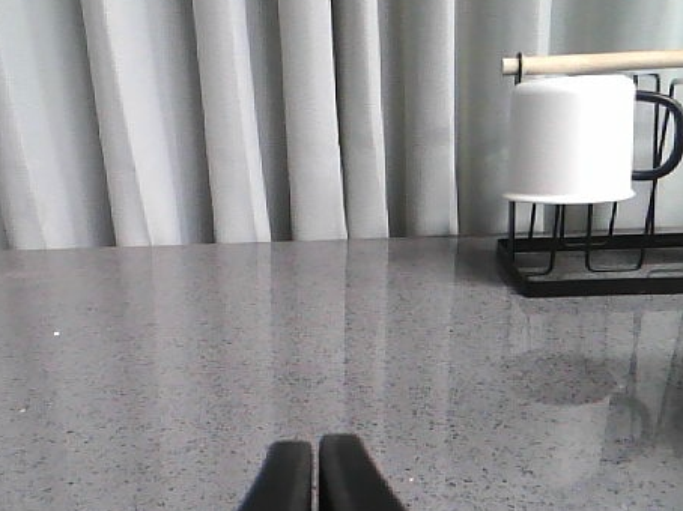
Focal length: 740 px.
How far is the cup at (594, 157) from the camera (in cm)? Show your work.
True span ≈ 8.7 cm
Endpoints: (594, 75), (594, 202)
Span in the image = 202 − 75 = 127 px
Distance = focal length × true span / span in the image = 740 × 8.7 / 127 = 50.7 cm
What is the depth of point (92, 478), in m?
0.36
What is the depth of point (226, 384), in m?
0.45
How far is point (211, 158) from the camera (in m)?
0.76
